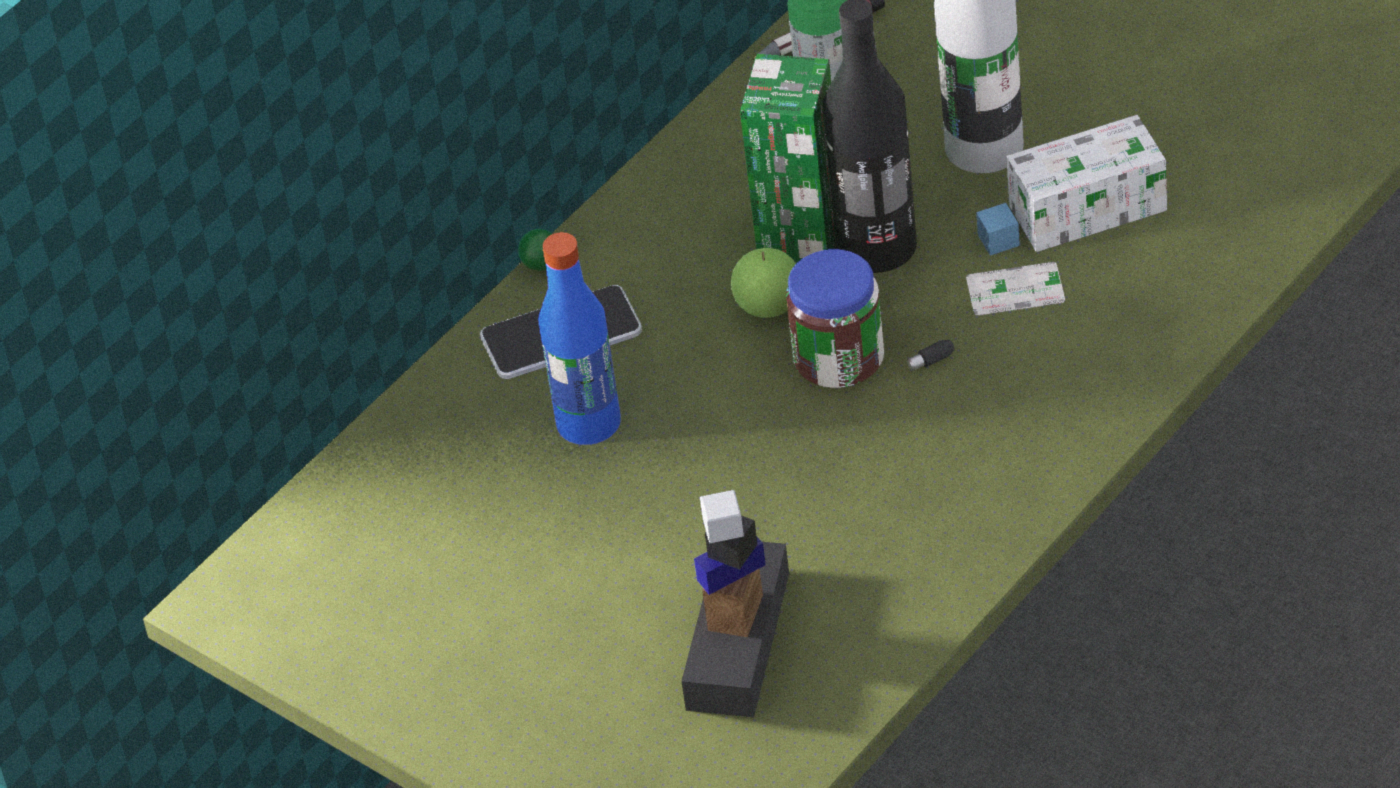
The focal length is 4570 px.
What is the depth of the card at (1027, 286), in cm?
426.9
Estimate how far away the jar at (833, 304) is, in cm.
420.3
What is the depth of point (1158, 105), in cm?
443.5
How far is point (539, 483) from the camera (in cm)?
417.2
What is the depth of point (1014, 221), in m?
4.302
